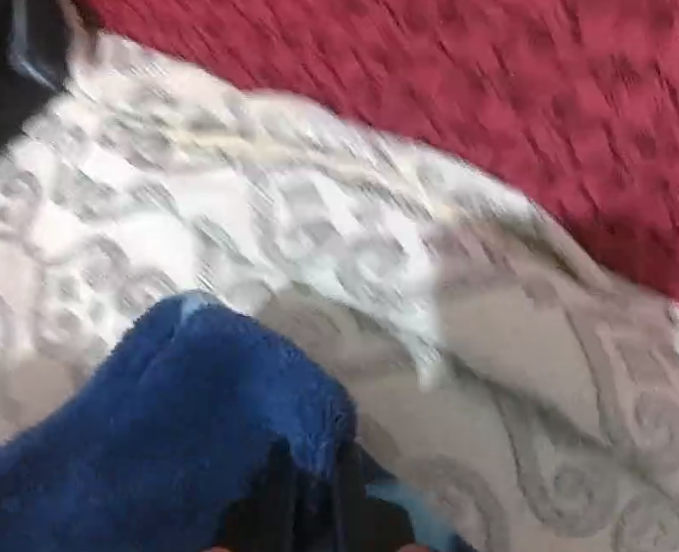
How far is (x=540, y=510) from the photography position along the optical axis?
5.84 inches

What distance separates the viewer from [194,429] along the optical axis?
12.6 centimetres

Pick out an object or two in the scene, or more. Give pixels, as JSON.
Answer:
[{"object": "red blanket", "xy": [590, 46]}]

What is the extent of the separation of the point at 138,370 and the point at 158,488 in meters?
0.033

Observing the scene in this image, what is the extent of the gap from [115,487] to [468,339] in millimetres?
121

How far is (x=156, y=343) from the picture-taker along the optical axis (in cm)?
13.6

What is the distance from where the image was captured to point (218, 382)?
131 mm

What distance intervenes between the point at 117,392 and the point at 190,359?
0.90 inches

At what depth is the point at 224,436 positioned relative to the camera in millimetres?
125

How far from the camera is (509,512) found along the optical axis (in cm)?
14.9

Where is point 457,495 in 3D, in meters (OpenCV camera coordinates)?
(0.038, 0.069, 0.153)

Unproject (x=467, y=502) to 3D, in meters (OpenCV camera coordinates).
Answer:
(0.042, 0.071, 0.152)

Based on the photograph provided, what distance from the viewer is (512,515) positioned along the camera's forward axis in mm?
148

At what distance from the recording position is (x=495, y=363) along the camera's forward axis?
169 mm

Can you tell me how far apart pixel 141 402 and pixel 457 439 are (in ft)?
0.330
